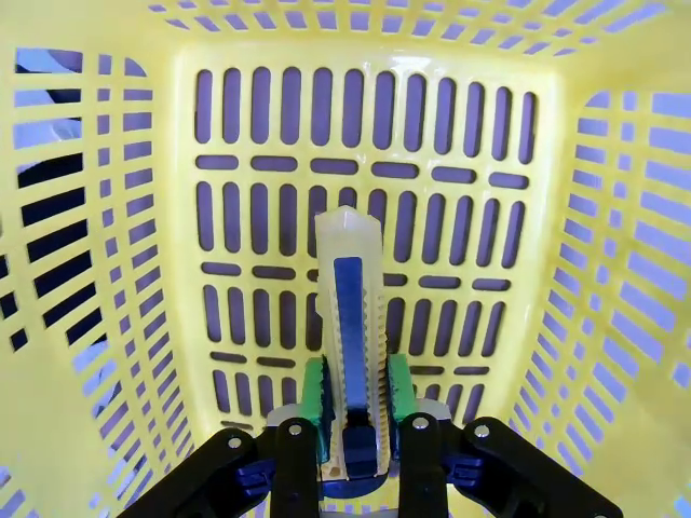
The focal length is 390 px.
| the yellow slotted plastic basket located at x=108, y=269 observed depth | 13.7 cm. |
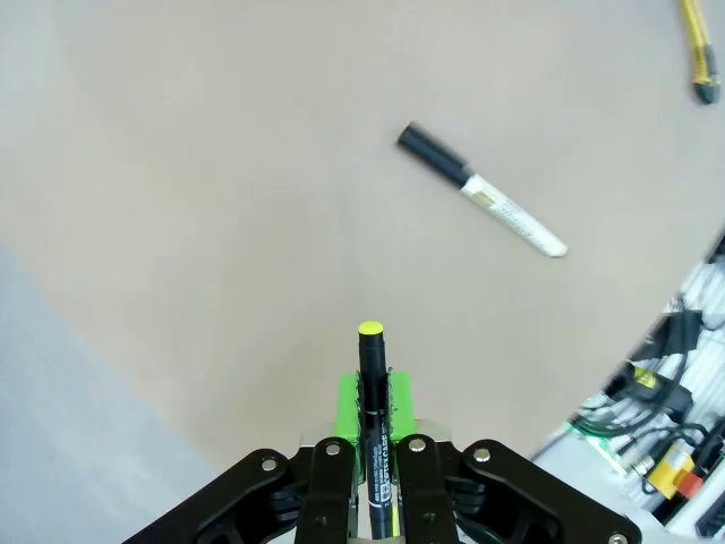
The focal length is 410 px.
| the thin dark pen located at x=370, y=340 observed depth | 13.5 cm. |
